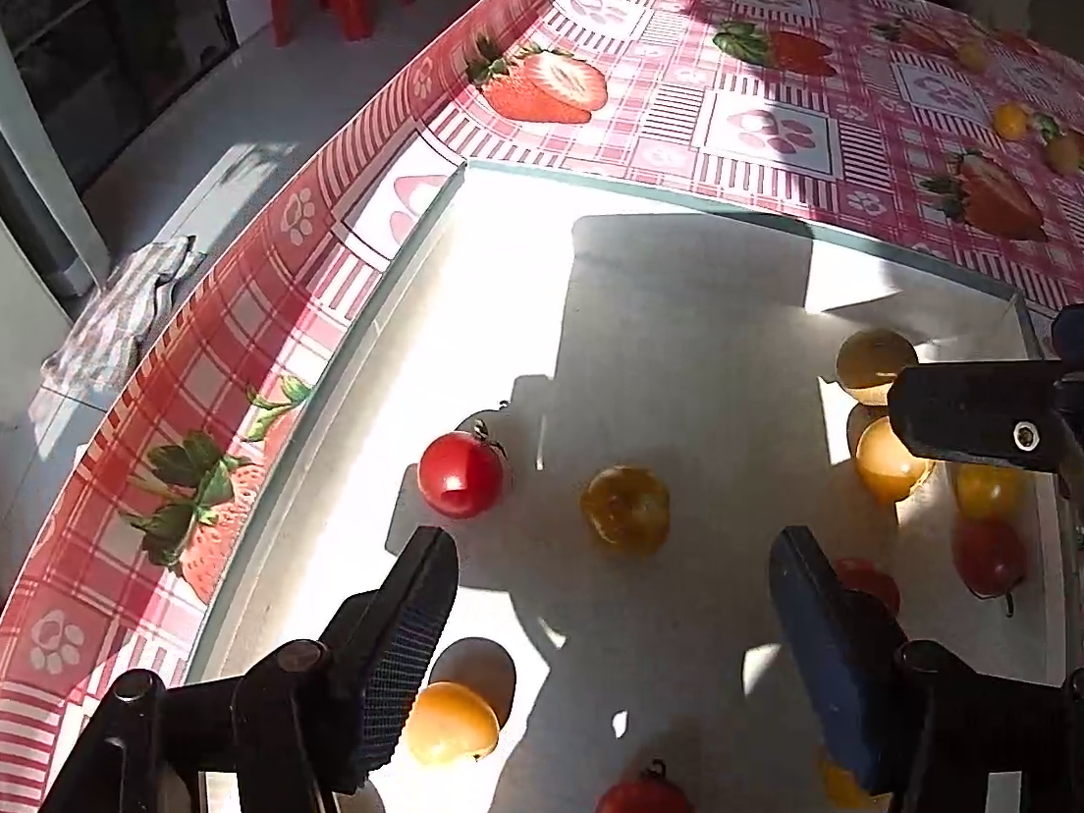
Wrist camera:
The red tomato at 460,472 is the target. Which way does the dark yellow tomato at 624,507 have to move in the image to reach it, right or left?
Left.
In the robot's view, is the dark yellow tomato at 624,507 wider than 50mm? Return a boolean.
False
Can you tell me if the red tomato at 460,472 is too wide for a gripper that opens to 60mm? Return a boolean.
False
